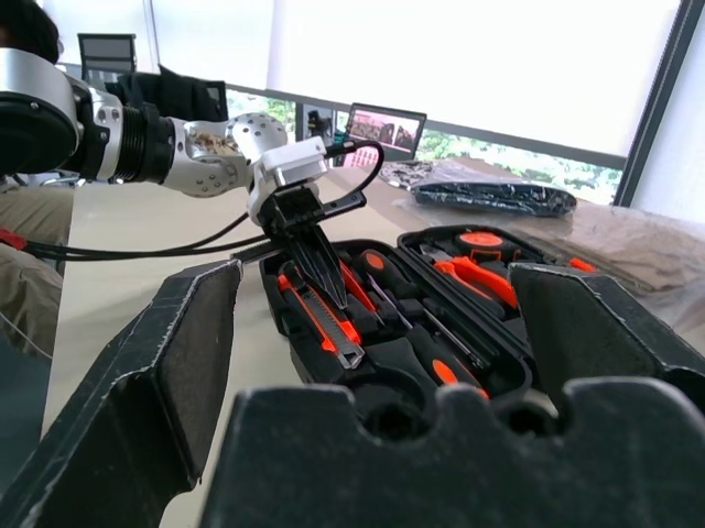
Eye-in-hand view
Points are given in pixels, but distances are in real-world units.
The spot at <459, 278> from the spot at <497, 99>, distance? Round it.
~32 inches
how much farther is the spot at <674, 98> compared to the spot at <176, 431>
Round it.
~29 inches
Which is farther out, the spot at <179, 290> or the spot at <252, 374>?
the spot at <252, 374>
